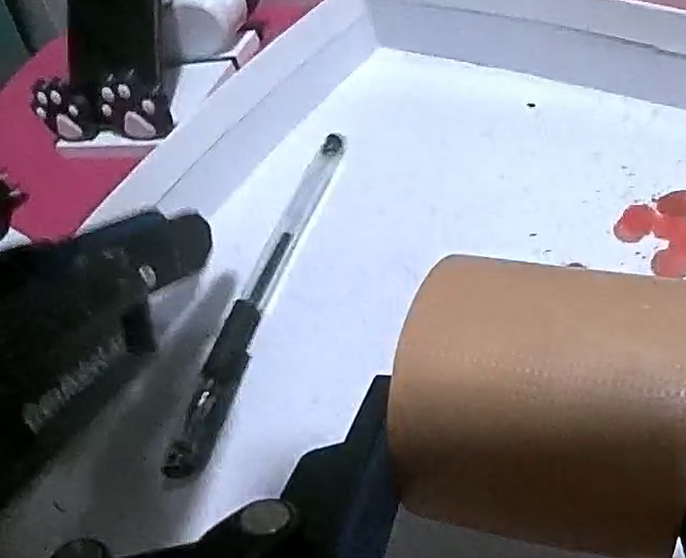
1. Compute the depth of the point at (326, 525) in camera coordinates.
Depth: 3.2 inches.
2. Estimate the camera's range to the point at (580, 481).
The camera is 3.5 inches from the point at (580, 481).
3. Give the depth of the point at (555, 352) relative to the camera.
Its depth is about 3.7 inches.
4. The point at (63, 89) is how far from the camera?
Looks like 12.3 inches.
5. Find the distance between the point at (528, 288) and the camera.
The camera is 4.0 inches from the point at (528, 288).
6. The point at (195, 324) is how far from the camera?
Roughly 9.4 inches from the viewpoint.
